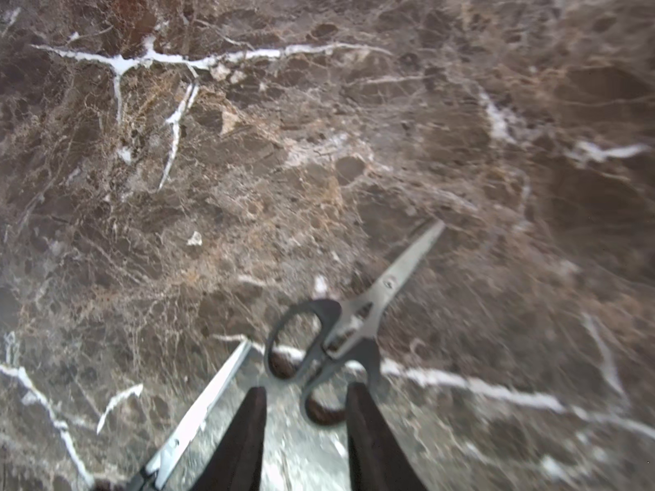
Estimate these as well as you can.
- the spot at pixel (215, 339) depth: 157 millimeters
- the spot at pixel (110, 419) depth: 158 millimeters
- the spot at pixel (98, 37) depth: 197 millimeters
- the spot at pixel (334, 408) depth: 145 millimeters
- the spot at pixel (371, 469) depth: 66 millimeters
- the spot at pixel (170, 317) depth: 162 millimeters
